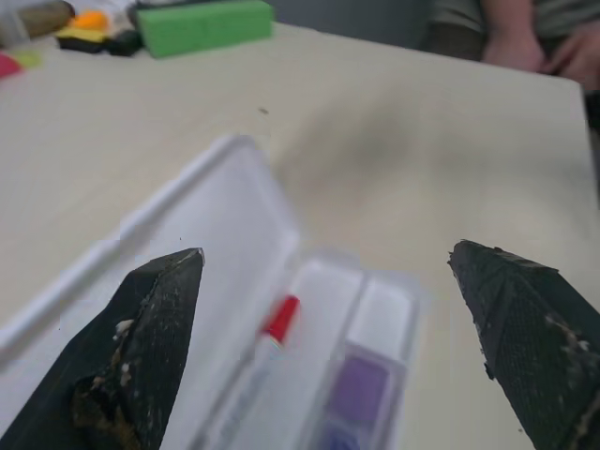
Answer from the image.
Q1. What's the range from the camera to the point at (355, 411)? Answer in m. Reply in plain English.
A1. The point at (355, 411) sits 0.185 m from the camera.

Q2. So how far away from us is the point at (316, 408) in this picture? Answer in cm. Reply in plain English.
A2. The point at (316, 408) is at a depth of 18.7 cm.

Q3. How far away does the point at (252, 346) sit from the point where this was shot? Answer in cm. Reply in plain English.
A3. The point at (252, 346) appears at a camera distance of 20.6 cm.

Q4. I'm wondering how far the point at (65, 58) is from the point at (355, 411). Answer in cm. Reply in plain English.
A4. The Euclidean distance from the point at (355, 411) to the point at (65, 58) measures 60.4 cm.

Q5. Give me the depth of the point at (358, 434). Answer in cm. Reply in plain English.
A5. In this image, the depth of the point at (358, 434) is roughly 17.7 cm.

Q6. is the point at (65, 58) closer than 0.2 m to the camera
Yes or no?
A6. no

